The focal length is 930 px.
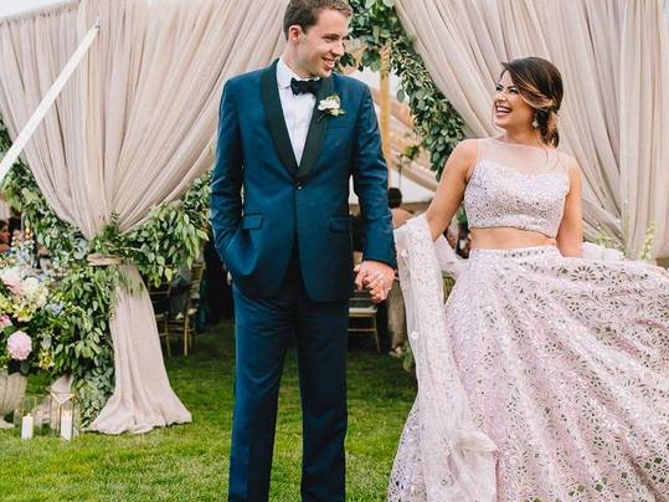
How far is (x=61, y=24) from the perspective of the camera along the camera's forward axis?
626 centimetres

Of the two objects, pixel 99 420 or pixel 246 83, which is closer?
pixel 246 83

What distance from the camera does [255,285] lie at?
10.5 ft

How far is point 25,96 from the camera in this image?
6515 millimetres

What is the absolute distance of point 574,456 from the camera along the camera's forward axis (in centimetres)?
340

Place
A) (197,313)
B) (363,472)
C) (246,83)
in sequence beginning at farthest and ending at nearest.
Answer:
(197,313), (363,472), (246,83)

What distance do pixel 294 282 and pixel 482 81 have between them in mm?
2835

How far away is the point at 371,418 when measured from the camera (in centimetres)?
609

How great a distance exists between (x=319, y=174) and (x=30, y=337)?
134 inches

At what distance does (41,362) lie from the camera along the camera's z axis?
5.86 m

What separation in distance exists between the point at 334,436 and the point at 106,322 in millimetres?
2965

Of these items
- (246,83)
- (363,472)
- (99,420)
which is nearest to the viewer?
(246,83)

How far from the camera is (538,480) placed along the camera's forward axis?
3.34 m

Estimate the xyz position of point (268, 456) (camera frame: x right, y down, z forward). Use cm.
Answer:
(-24, 73, 332)

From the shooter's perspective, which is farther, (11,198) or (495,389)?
(11,198)

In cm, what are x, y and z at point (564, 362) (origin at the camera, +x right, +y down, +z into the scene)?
(83, 40, 346)

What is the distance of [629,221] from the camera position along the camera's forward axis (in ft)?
17.3

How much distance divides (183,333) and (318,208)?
6631 millimetres

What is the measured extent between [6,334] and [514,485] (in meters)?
3.75

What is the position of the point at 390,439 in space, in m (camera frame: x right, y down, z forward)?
(0.32, 1.09, 5.45)

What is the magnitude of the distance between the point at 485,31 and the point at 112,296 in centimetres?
283

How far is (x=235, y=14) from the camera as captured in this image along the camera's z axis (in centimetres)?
595
